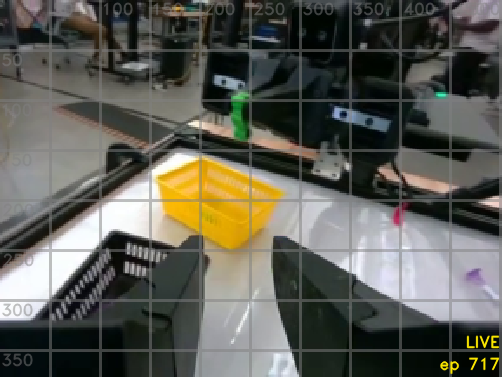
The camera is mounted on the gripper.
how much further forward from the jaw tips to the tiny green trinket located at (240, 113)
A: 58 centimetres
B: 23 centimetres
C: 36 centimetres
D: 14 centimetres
D
